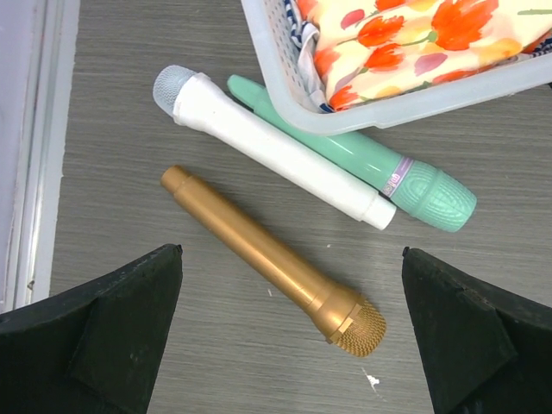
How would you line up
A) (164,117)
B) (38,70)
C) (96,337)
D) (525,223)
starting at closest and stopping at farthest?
(96,337)
(525,223)
(164,117)
(38,70)

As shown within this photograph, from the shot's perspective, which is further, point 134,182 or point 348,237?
point 134,182

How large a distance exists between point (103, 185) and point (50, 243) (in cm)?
8.1

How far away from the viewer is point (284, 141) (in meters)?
0.317

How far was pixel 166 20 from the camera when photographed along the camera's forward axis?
369 mm

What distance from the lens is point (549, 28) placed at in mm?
244

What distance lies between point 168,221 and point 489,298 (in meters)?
0.316

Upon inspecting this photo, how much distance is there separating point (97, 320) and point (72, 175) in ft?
1.102

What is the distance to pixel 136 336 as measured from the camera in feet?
0.358

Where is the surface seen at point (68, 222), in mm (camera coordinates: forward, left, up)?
(378, 204, -16)

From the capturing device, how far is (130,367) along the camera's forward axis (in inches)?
4.14

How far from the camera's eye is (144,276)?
0.375 ft

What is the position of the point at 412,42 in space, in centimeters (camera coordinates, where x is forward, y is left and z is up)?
(27.7, -10.4, 12.5)

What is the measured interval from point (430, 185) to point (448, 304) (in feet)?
0.669

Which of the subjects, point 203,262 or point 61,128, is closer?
point 203,262

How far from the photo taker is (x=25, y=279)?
1.291 ft

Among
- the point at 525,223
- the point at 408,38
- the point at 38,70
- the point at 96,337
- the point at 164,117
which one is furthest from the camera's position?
the point at 38,70

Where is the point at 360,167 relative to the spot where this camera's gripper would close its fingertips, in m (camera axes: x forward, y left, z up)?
(0.158, -0.064, 0.051)

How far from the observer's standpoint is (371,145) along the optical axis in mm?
306

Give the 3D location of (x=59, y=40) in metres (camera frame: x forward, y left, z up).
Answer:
(0.395, 0.223, 0.172)

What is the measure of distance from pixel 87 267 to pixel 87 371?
0.323 meters

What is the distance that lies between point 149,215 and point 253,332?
0.149 metres

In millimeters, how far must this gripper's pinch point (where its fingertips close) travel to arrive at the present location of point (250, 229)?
175

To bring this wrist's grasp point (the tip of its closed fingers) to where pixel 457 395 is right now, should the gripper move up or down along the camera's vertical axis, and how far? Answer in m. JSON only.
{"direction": "down", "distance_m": 0.032}

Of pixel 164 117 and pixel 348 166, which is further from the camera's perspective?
pixel 164 117

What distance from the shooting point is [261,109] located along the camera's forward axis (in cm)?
32.5

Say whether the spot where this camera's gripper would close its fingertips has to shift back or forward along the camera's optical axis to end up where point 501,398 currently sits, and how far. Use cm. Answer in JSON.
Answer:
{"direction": "back", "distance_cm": 7.4}
